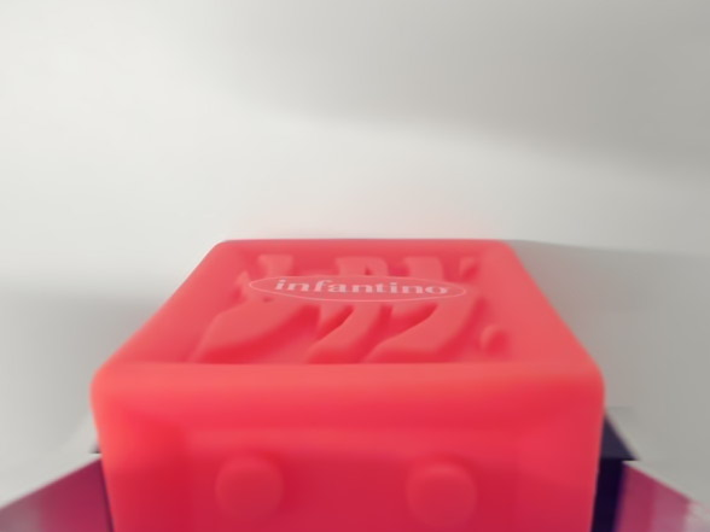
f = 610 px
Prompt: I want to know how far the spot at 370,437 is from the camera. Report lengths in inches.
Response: Approximately 2.9 inches.

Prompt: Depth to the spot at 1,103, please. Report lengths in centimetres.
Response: Roughly 10.4 centimetres from the viewpoint.

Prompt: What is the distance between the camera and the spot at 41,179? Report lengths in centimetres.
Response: About 10.7 centimetres.

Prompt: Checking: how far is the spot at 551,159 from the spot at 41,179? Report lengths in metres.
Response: Estimated: 0.087 metres.

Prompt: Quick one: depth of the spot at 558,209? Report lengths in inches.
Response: Its depth is about 4.1 inches.

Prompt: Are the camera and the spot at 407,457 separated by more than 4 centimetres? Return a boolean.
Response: true

